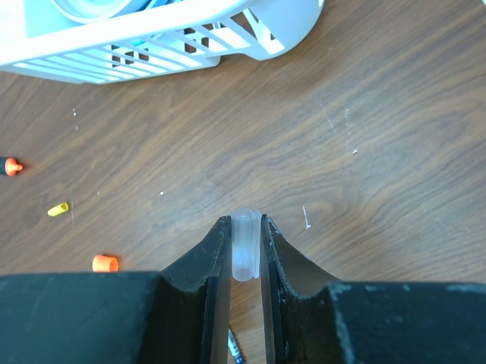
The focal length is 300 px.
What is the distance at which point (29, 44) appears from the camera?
21.0 centimetres

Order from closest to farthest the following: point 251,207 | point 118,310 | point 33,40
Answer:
point 118,310 → point 33,40 → point 251,207

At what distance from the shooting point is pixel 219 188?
13.63 inches

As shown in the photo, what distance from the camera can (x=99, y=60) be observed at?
30.6cm

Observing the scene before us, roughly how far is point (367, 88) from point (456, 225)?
15.1 cm

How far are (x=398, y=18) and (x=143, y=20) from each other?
0.23 metres

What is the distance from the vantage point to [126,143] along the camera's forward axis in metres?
0.39

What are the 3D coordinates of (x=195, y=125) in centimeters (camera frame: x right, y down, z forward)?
(-6.3, -7.1, 35.2)

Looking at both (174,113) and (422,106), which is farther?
(174,113)

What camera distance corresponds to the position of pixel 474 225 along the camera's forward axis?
26.3cm

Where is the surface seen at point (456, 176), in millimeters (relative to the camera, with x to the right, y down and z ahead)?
(187, -9, 265)

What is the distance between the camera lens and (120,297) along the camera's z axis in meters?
0.03

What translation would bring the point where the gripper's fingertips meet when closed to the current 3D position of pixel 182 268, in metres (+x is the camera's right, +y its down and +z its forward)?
(-0.017, 0.005, -0.067)

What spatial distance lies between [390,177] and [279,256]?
0.23m

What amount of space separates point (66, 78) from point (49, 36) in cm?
15.1

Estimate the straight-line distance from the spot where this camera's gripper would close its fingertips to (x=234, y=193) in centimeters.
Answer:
19.2

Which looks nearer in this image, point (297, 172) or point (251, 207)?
point (297, 172)

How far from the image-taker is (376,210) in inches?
11.44

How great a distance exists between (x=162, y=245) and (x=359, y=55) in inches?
12.23

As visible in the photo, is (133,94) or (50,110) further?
(50,110)

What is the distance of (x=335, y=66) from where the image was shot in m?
0.29

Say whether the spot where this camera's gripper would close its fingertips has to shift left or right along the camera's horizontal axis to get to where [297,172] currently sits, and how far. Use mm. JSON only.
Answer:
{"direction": "right", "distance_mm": 53}

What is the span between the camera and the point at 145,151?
1.241ft

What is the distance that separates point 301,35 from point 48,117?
0.38 m

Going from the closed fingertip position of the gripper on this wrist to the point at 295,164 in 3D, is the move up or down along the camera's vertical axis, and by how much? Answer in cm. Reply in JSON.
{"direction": "up", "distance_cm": 4.1}

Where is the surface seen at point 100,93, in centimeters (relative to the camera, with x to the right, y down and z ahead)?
(-19.9, -12.5, 39.8)

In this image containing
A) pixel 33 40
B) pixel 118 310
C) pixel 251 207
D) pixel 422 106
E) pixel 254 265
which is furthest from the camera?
pixel 251 207
